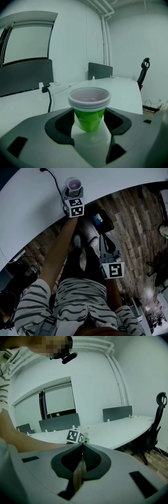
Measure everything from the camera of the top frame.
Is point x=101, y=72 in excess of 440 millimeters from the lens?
Yes.

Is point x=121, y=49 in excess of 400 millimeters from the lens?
Yes.

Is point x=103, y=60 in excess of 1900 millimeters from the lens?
No.

